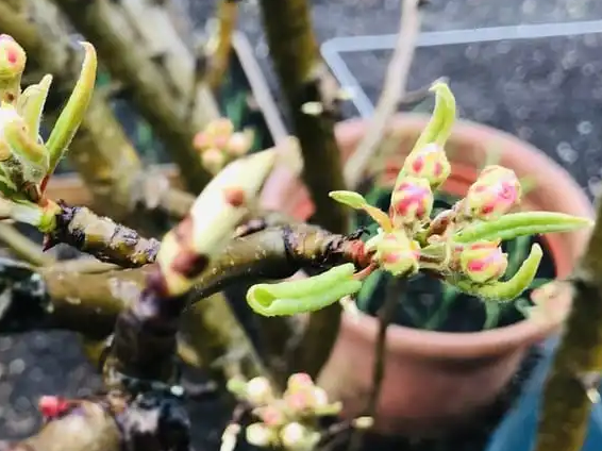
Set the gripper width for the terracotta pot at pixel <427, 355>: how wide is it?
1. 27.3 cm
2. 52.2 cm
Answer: 1.
